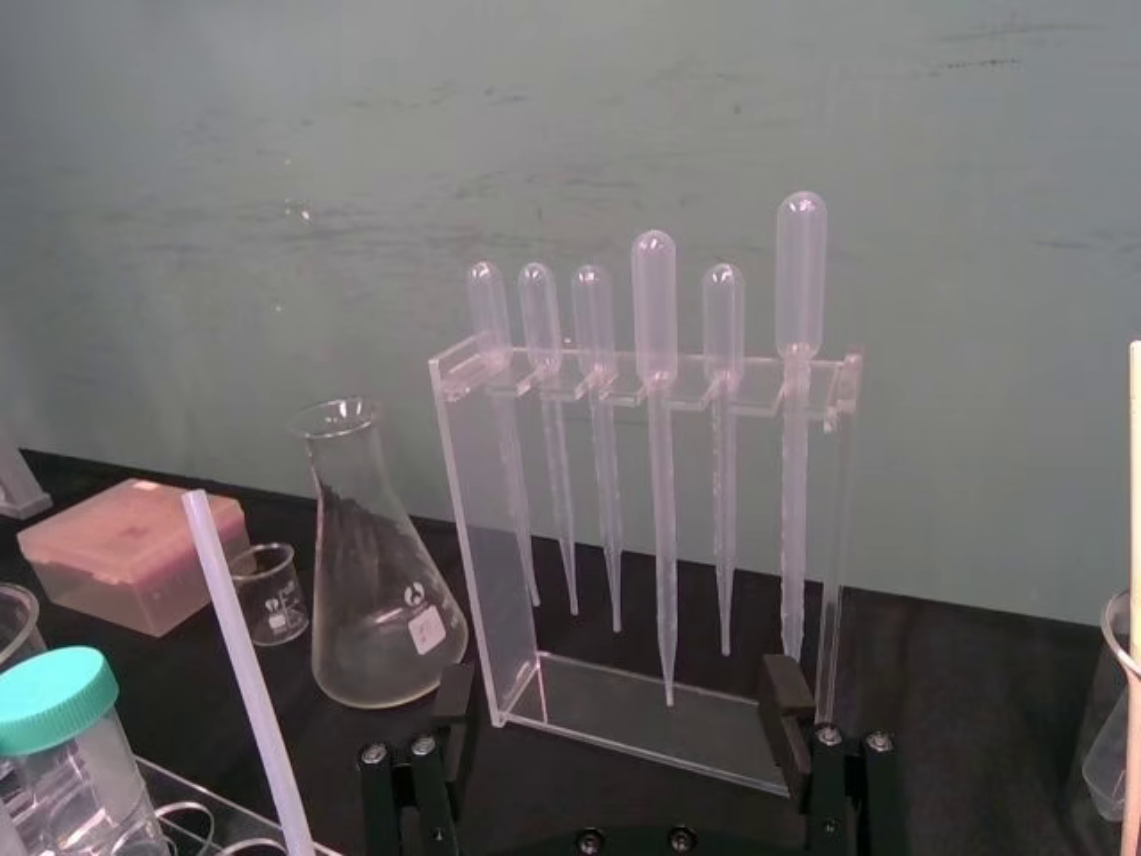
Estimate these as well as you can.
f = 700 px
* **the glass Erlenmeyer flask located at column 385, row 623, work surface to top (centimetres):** 15
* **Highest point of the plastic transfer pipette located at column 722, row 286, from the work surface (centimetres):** 22
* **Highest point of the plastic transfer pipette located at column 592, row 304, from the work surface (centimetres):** 22
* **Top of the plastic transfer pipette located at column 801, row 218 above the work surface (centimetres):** 24
